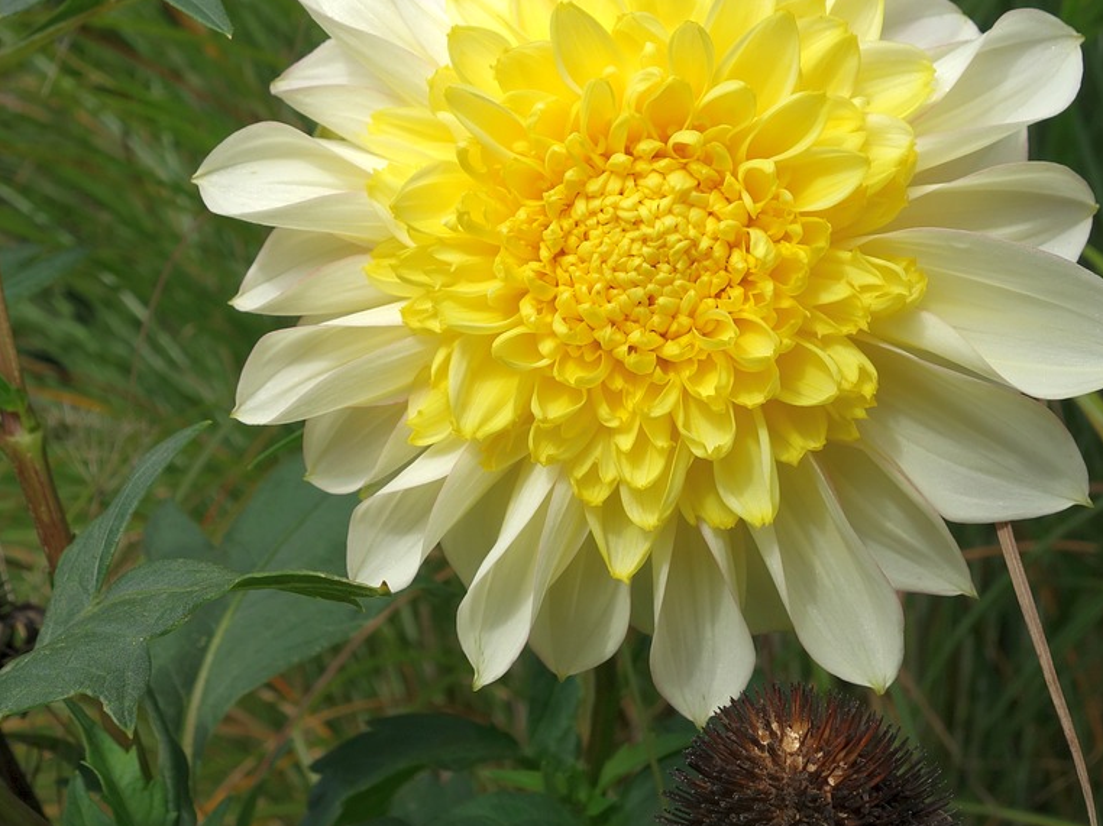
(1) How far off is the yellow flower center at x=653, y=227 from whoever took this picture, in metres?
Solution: 0.231
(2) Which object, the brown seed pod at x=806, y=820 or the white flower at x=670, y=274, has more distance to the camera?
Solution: white flower
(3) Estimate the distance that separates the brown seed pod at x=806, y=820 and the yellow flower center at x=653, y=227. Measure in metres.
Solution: 0.073
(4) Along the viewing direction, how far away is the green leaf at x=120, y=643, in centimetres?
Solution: 18.9
